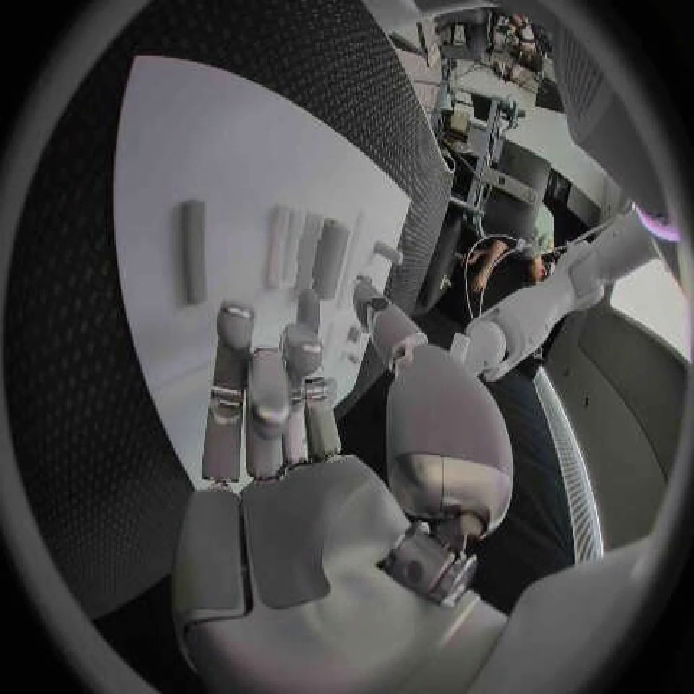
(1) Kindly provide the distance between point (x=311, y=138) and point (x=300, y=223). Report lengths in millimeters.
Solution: 61
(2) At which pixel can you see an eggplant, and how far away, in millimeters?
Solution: Can't see any eggplant.
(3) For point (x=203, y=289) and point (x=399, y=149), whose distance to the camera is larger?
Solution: point (x=399, y=149)
